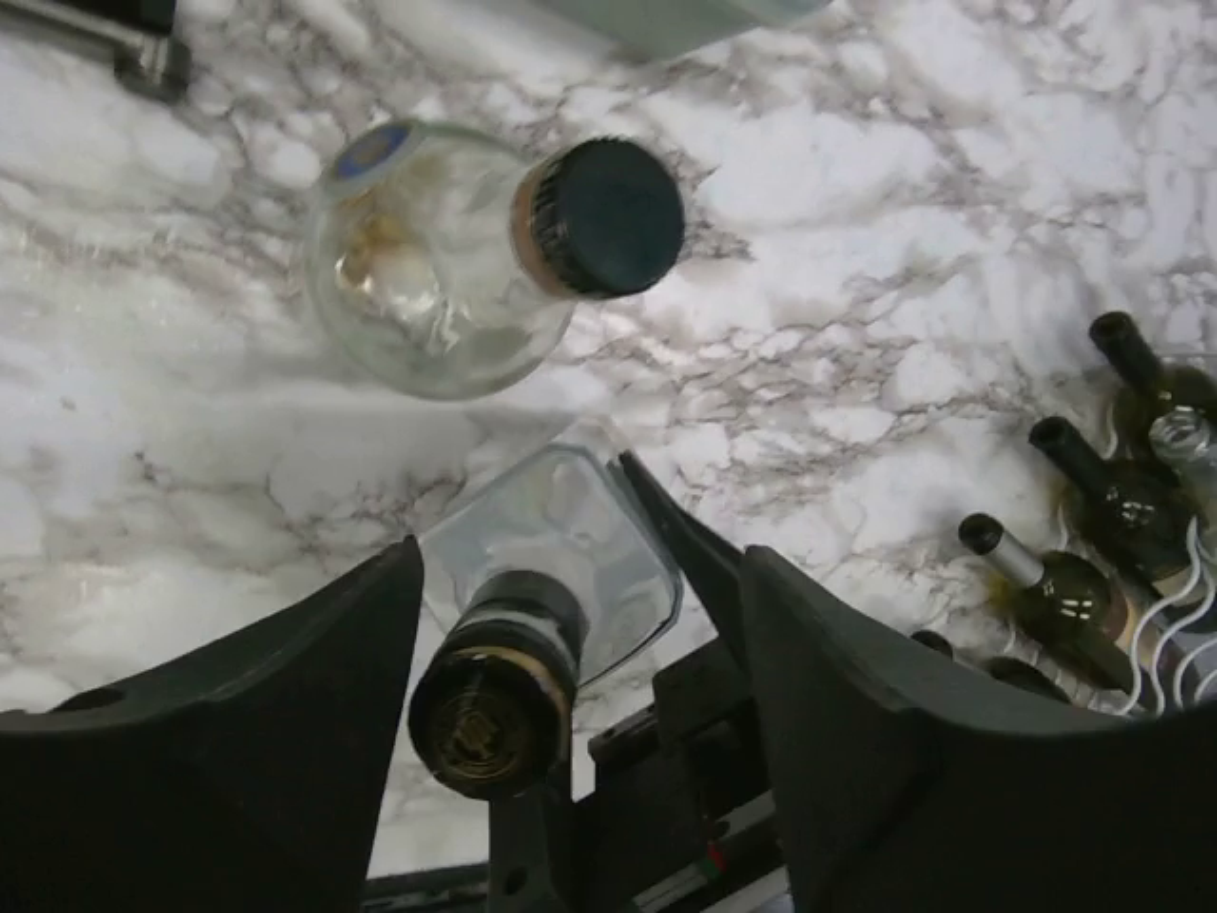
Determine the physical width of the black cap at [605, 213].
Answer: The black cap at [605, 213]: about 2.8 cm.
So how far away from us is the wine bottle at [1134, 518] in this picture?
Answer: That's 55.9 cm.
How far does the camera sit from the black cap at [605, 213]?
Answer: 13.3 cm, roughly.
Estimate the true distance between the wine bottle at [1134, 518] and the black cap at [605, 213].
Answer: It's about 58.7 cm.
